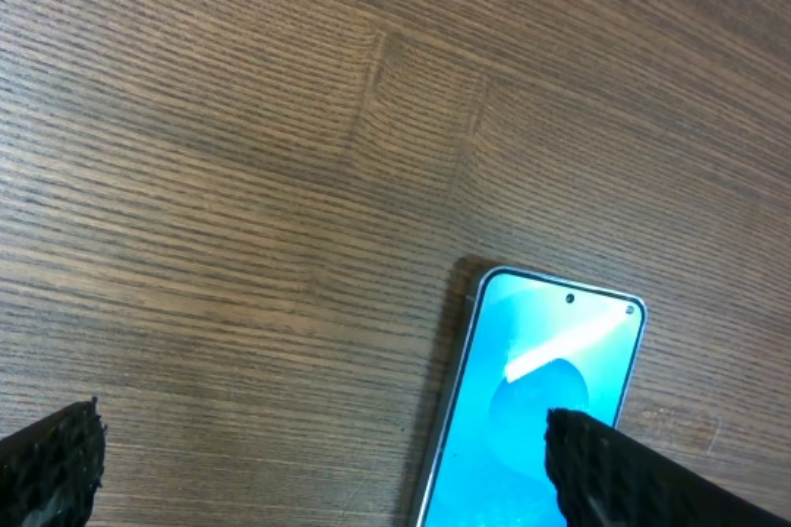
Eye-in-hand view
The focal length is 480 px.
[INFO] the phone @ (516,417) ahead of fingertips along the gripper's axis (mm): 50
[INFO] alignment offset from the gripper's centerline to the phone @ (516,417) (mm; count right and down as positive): (63, 44)
